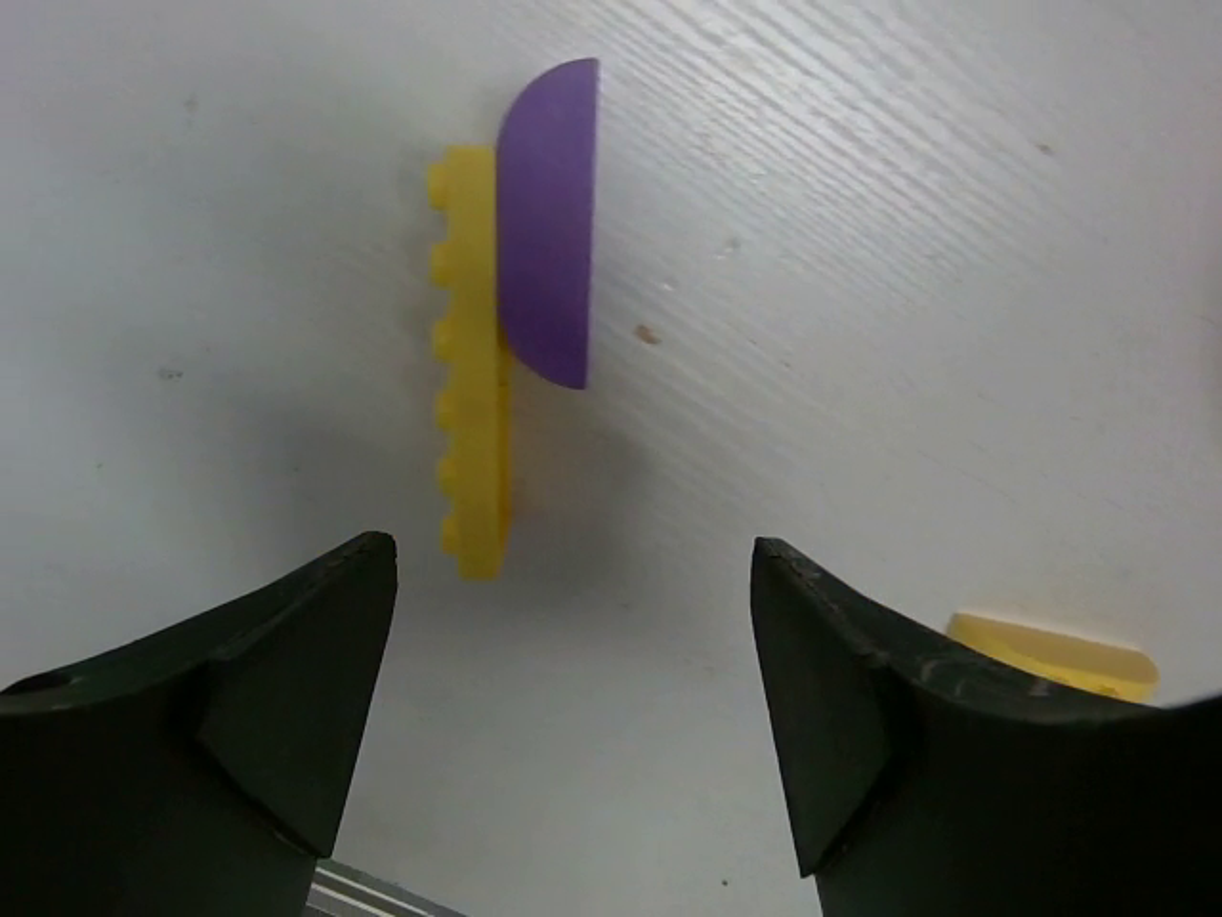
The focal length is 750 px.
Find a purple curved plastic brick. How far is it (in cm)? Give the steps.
Pixel: (545, 144)
Edge pixels: (539, 372), (548, 70)
Size in the image = sqrt((548 - 539)**2 + (372 - 70)**2) = 302 px
Actual size ~ 6.5 cm
Depth = focal length * actual size / size in the image = 750 * 6.5 / 302 = 16.1 cm
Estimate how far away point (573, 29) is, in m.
0.16
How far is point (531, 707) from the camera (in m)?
0.23
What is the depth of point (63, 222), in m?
0.18
